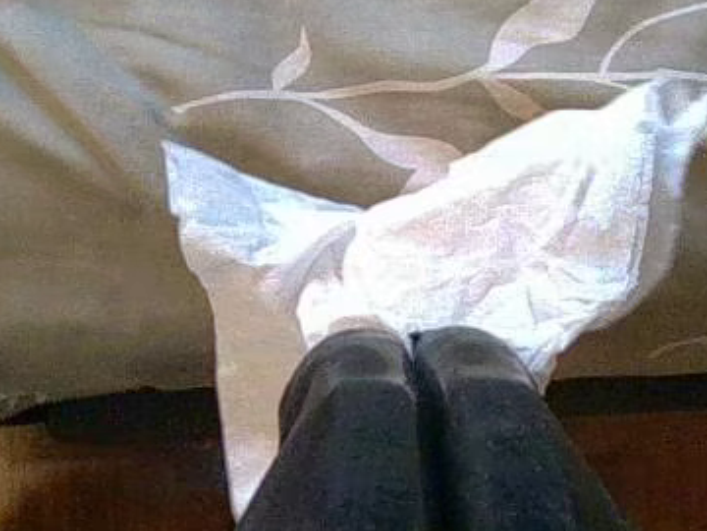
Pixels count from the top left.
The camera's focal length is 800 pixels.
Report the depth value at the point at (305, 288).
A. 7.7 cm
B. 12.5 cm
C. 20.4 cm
B
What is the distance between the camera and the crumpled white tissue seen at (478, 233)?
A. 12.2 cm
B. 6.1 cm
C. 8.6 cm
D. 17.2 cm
A
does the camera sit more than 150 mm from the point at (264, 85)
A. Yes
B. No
A
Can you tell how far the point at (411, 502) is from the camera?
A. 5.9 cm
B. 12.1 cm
A
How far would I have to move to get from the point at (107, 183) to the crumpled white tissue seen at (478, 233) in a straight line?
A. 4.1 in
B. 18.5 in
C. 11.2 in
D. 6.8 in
D
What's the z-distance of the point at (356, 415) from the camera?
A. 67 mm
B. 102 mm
A
